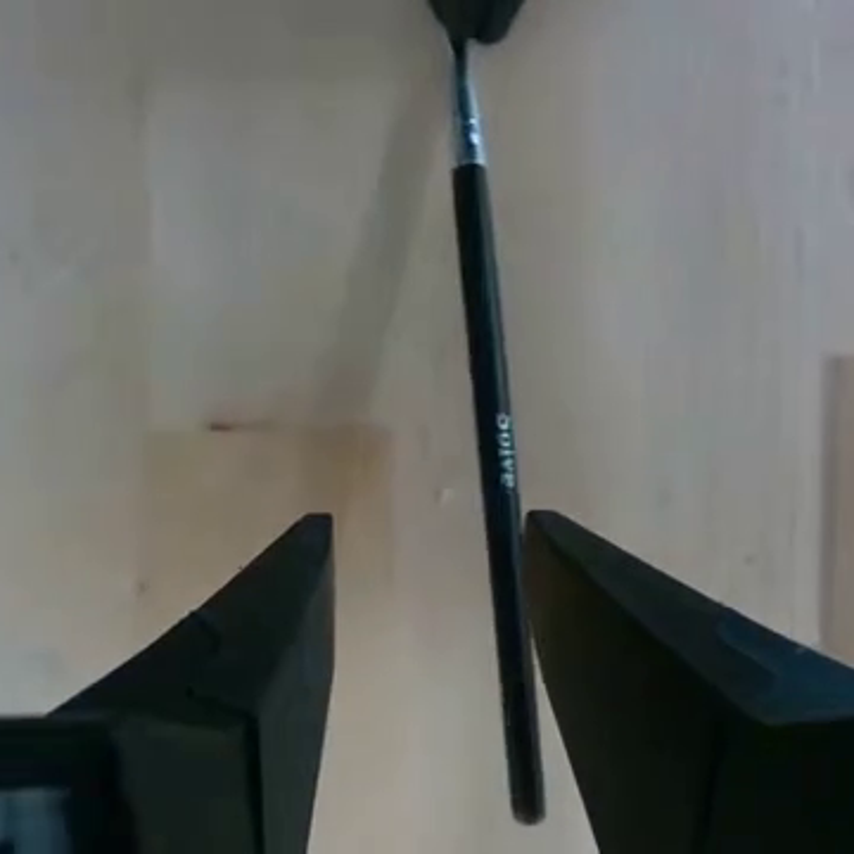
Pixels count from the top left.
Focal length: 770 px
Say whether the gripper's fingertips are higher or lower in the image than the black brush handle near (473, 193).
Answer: lower
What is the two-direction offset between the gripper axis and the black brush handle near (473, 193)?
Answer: right by 8 millimetres and up by 45 millimetres
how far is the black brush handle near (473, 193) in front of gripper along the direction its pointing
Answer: 50 millimetres
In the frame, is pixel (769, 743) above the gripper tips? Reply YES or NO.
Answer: NO
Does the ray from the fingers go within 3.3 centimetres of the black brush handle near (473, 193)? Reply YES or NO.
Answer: NO
